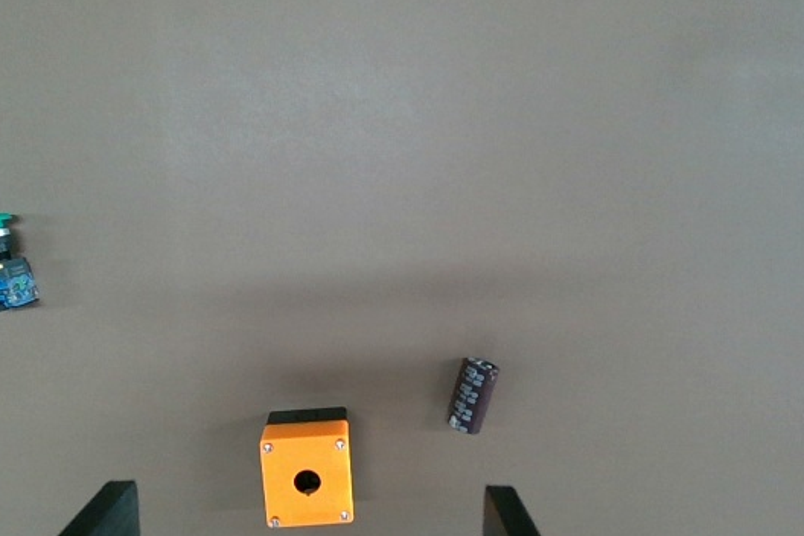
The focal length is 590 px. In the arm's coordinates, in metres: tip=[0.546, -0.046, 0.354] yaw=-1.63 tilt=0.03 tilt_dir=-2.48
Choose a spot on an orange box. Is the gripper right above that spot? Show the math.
Orange box: pixel (306, 446)
Spot straight below the gripper: (331, 297)
Error right in the picture ≈ -0.021 m
Error up in the picture ≈ -0.113 m
Picture right, in the arm's axes = (cos(yaw), sin(yaw)) = (cos(-1.63), sin(-1.63)) = (-0.059, -0.998)
Picture up, in the arm's axes = (-sin(yaw), cos(yaw)) = (0.998, -0.059)
Move = error right × picture right + error up × picture up = -0.021 × (-0.059, -0.998) + (-0.113) × (0.998, -0.059) = (-0.112, 0.028) m
Target = tip + move = (0.546, -0.046) + (-0.112, 0.028) = (0.434, -0.018) m
Length of the move = √((-0.112)² + 0.028²) = 0.115 m
Lined up (within 0.02 m)? 0.115 ≥ 0.02, so no
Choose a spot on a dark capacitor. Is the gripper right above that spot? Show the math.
Dark capacitor: pixel (478, 375)
Spot straight below the gripper: (331, 297)
Error right in the picture ≈ 0.126 m
Error up in the picture ≈ -0.067 m
Picture right, in the arm's axes = (cos(yaw), sin(yaw)) = (cos(-1.63), sin(-1.63)) = (-0.059, -0.998)
Picture up, in the arm's axes = (-sin(yaw), cos(yaw)) = (0.998, -0.059)
Move = error right × picture right + error up × picture up = 0.126 × (-0.059, -0.998) + (-0.067) × (0.998, -0.059) = (-0.074, -0.122) m
Target = tip + move = (0.546, -0.046) + (-0.074, -0.122) = (0.472, -0.168) m
Length of the move = √((-0.074)² + (-0.122)²) = 0.143 m
Lined up (within 0.02 m)? 0.143 ≥ 0.02, so no
